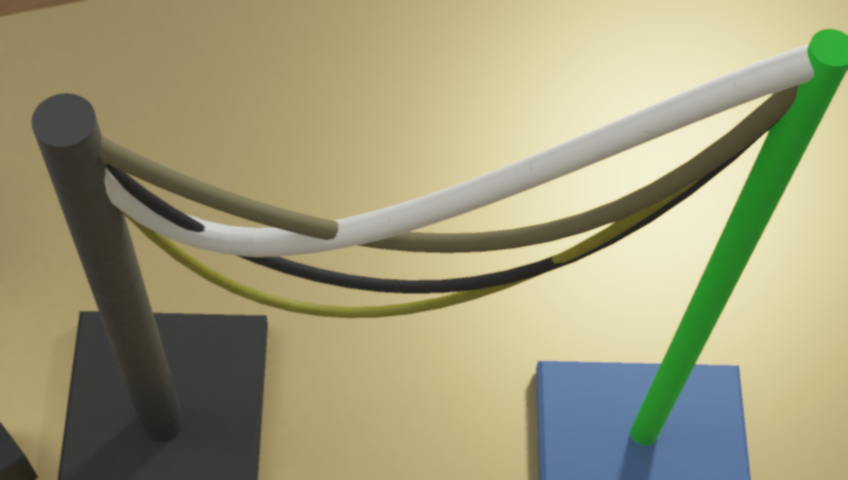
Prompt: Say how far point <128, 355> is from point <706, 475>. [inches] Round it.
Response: 11 inches

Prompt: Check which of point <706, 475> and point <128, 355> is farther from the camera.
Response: point <706, 475>

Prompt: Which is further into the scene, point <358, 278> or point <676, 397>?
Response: point <676, 397>

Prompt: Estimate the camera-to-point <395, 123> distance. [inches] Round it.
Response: 32 inches

